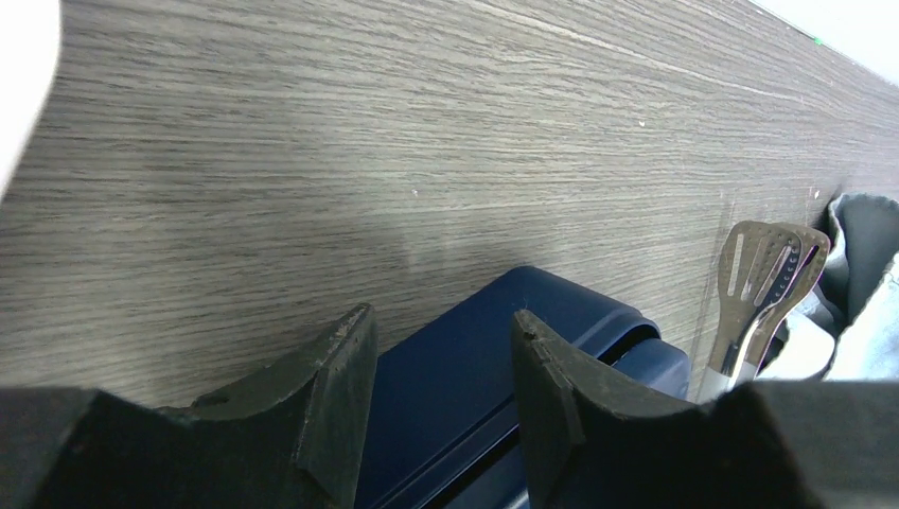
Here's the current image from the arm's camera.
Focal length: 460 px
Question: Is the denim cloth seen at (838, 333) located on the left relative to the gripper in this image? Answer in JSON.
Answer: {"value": false}

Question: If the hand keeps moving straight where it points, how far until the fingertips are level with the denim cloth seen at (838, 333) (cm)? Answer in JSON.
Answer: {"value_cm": 12.9}

